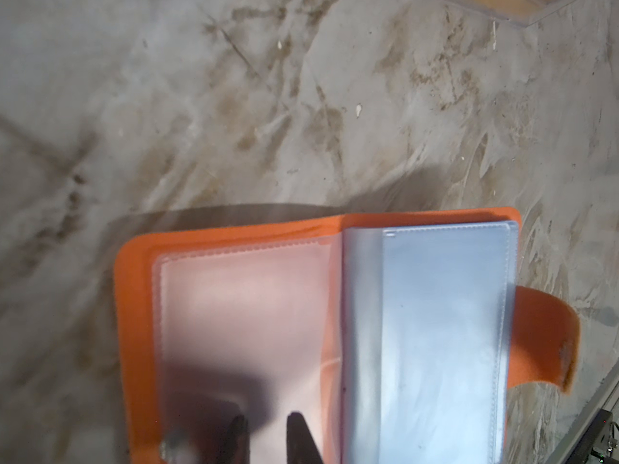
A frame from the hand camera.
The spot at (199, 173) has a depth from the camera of 8.3 cm.
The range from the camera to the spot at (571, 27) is 25.7 cm.
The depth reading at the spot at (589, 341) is 37.8 cm.
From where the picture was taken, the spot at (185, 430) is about 7.9 cm away.
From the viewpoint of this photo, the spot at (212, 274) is 8.0 cm away.
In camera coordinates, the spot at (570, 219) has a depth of 29.4 cm.
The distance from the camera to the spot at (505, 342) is 13.6 cm.
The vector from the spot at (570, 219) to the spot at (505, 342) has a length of 21.2 cm.
